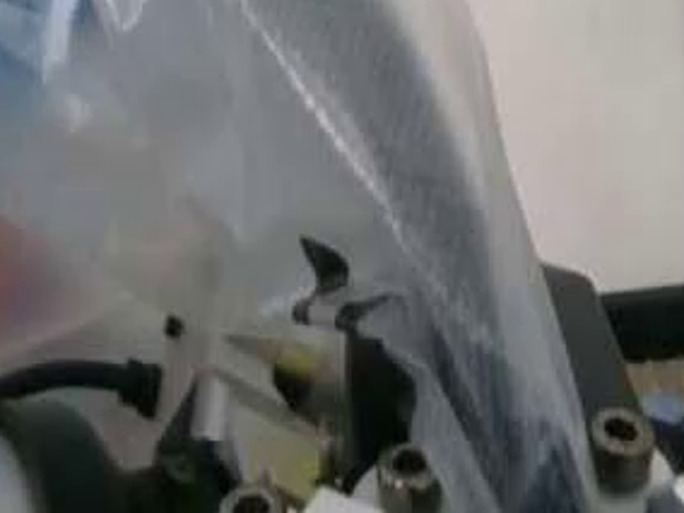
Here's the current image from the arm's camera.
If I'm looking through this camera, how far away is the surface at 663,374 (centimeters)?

56.0 cm.

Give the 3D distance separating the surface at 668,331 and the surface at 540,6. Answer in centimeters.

21.3 cm.

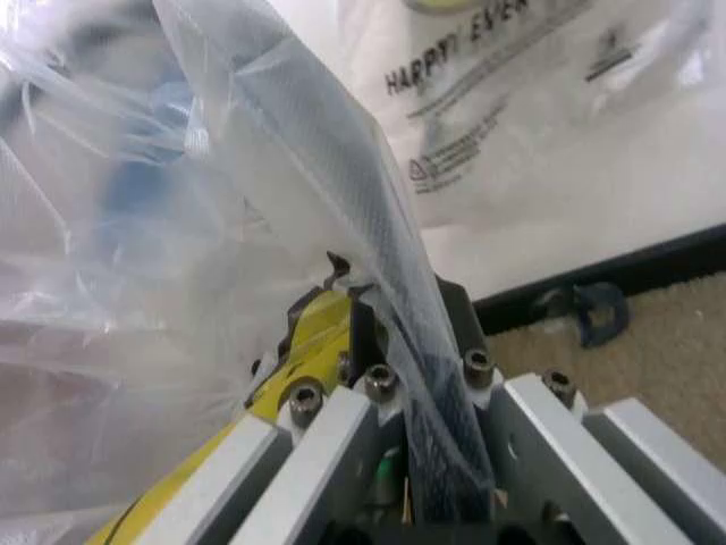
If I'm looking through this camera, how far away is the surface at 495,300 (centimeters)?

51.0 cm.

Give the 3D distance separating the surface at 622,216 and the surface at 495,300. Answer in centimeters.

16.5 cm.

